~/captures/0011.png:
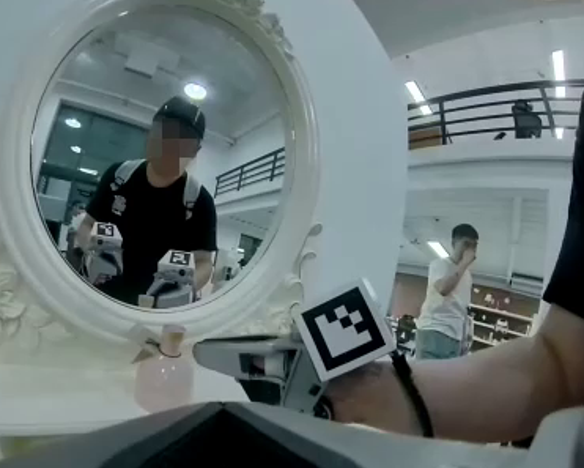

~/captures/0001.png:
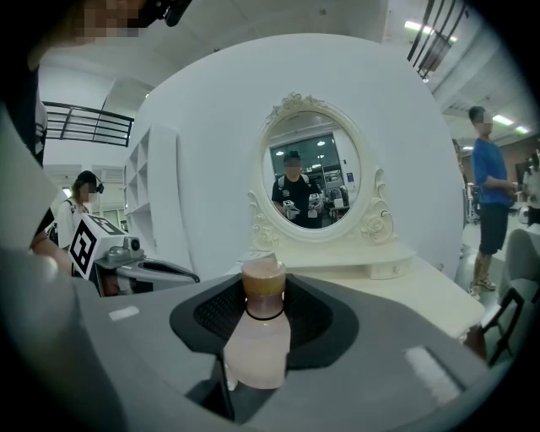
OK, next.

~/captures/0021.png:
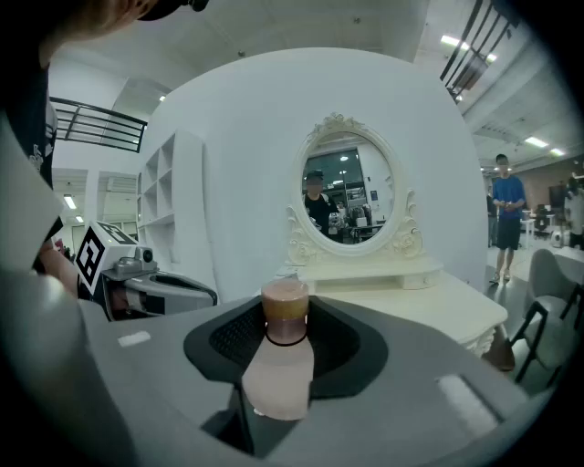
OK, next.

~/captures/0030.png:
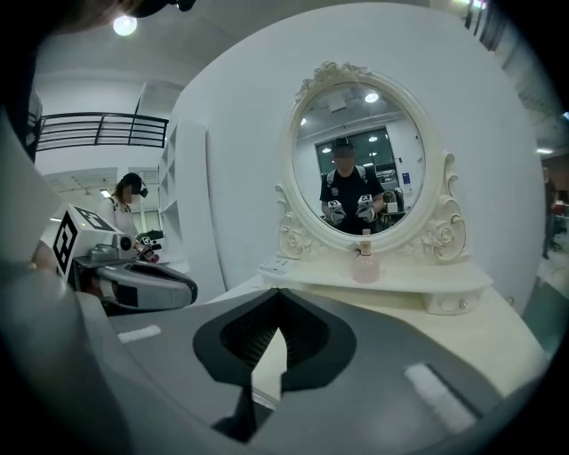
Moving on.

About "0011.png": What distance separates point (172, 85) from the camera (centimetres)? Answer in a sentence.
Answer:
The range from the camera to point (172, 85) is 35.0 cm.
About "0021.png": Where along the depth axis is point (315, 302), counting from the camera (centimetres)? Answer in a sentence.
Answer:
Relative to the camera, point (315, 302) sits at a depth of 9.0 cm.
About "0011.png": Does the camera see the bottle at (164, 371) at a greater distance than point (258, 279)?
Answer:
Nope.
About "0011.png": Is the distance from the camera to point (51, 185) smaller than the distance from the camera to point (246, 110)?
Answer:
Yep.
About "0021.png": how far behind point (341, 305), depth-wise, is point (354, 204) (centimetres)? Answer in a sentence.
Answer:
The difference in camera distance, point (354, 204) minus point (341, 305), is 54.5 cm.
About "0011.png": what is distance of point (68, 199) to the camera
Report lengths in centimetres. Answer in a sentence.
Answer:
The estimated depth of point (68, 199) from the camera is 23.3 cm.
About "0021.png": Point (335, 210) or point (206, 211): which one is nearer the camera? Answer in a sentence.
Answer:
When point (335, 210) and point (206, 211) are compared by distance to the camera, the closer is point (335, 210).
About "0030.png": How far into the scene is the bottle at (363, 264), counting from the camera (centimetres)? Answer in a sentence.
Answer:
From the look of it, the bottle at (363, 264) is 32.3 cm from the camera.
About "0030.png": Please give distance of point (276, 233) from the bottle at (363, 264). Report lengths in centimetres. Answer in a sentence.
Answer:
The actual distance between point (276, 233) and the bottle at (363, 264) is close to 39.9 cm.
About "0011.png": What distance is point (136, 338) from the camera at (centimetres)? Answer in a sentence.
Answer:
From where the picture was taken, point (136, 338) is about 25.5 cm away.
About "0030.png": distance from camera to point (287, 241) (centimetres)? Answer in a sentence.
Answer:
The depth of point (287, 241) is 54.0 cm.
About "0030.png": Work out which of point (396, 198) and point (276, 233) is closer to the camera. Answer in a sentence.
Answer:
Of the two, point (396, 198) and point (276, 233), the one nearest the camera is point (396, 198).
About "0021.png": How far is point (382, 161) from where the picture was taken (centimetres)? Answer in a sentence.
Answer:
The distance from the camera to point (382, 161) is 55.6 cm.
